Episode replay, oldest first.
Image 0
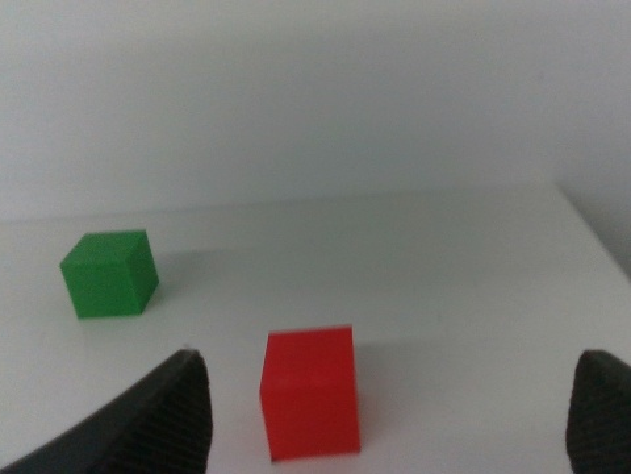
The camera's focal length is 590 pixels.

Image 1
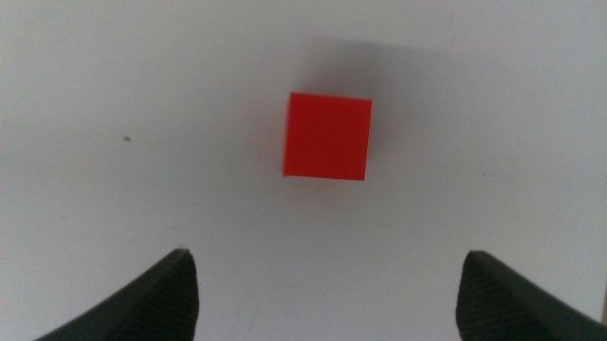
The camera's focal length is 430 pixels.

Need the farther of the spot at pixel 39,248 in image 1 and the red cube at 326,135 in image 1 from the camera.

spot at pixel 39,248 in image 1

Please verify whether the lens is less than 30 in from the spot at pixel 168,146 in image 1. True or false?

True

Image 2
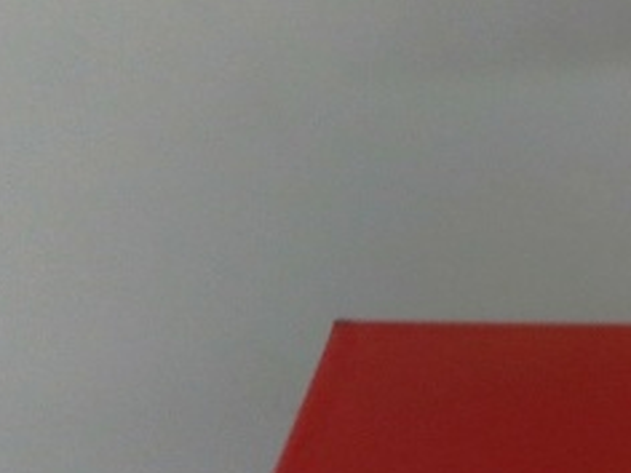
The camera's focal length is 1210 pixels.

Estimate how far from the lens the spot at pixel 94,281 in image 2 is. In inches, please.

8.4

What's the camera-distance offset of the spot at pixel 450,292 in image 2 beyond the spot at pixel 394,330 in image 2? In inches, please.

2.7

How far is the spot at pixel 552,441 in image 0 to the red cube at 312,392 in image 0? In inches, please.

5.5

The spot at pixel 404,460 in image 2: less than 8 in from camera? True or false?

True

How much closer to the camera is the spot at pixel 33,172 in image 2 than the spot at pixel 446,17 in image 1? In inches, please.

3.6

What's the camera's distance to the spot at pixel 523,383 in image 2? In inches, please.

4.7

